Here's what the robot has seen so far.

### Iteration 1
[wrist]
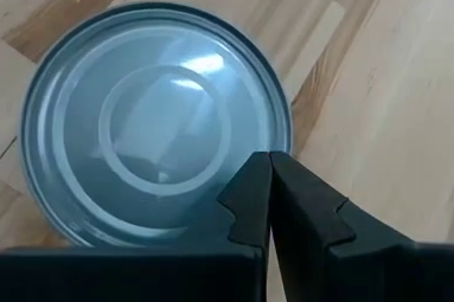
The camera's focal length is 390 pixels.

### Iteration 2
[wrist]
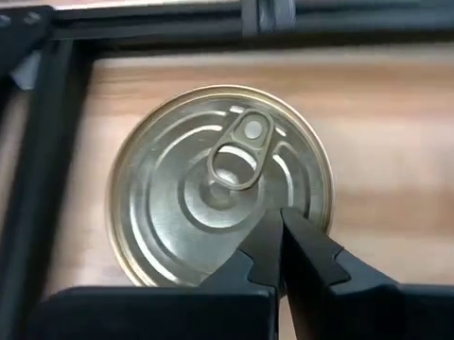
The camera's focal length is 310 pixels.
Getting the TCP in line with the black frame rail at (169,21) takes 5.3 centimetres left and 7.4 centimetres up.
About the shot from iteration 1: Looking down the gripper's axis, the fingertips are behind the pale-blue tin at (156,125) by 1.2 centimetres.
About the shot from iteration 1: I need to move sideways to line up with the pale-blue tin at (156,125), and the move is 3.5 centimetres left.
